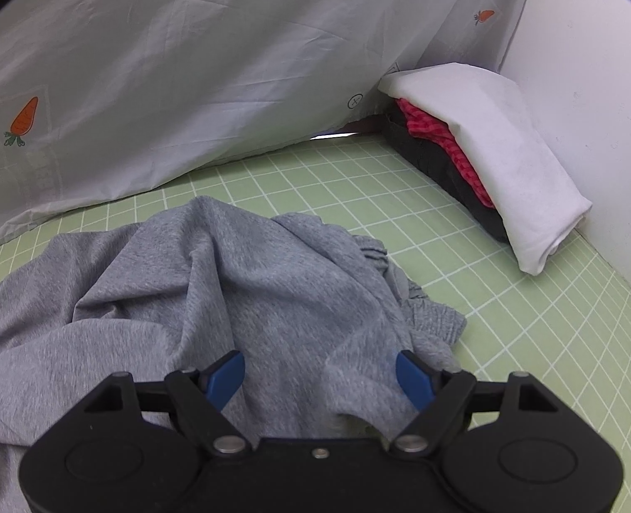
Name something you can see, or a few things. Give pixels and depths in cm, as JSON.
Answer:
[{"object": "mat", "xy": [504, 323], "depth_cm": 25.2}]

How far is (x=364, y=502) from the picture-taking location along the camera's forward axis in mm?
38

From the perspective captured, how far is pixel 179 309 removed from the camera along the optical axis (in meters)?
0.197

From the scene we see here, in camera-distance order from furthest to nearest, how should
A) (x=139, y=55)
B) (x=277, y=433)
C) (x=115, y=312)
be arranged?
(x=139, y=55), (x=115, y=312), (x=277, y=433)

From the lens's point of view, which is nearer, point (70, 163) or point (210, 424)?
point (210, 424)

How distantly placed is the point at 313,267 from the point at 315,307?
24 mm

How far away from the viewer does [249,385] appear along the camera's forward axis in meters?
0.172

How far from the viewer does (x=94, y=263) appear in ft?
0.710

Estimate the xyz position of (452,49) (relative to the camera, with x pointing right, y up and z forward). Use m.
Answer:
(0.232, 0.364, 0.412)

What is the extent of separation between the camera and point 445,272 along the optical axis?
11.51 inches

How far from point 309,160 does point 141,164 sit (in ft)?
0.745

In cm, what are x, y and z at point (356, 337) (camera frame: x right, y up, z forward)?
(2.3, -4.4, 16.5)

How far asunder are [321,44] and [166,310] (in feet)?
1.064

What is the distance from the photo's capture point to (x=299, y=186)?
37.1cm

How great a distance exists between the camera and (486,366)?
220mm

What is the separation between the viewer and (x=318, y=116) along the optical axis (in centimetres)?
39.3

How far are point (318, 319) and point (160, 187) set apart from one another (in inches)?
11.43

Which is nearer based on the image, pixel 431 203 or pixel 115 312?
pixel 115 312
